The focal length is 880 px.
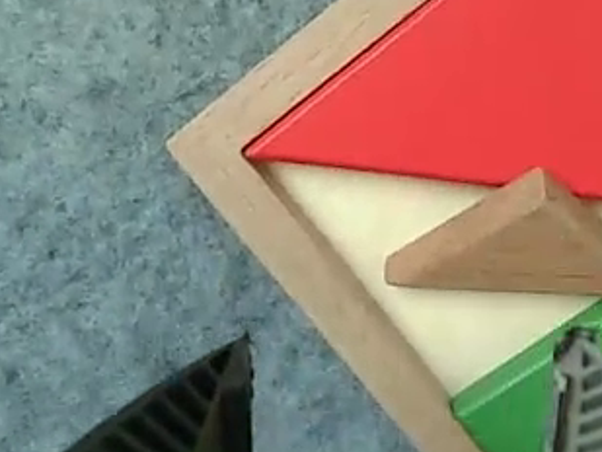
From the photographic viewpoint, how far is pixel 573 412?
106 mm

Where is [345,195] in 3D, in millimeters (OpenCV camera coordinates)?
(8, -6, 160)

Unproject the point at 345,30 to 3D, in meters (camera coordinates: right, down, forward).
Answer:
(0.007, -0.033, 0.147)

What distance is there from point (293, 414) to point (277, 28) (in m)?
0.075

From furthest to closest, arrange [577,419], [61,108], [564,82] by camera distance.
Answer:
[61,108] → [564,82] → [577,419]

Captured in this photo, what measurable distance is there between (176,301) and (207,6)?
0.056m

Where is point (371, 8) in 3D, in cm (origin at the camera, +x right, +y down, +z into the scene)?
(1.2, -3.6, 14.6)

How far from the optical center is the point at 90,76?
0.163m

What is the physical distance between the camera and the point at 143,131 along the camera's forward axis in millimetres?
164

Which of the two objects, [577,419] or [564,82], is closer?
[577,419]

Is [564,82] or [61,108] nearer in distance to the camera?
[564,82]

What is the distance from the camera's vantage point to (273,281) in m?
0.168

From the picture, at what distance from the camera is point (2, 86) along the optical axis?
0.543 ft

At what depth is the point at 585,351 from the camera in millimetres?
119

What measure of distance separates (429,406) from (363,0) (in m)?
0.074

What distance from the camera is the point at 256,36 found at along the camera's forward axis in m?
0.157

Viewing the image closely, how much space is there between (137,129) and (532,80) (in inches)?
2.82

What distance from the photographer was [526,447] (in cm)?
16.2

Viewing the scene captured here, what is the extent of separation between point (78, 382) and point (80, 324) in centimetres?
1.3

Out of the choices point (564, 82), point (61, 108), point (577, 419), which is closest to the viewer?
point (577, 419)

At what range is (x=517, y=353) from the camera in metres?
0.164

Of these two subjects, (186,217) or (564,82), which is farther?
(186,217)
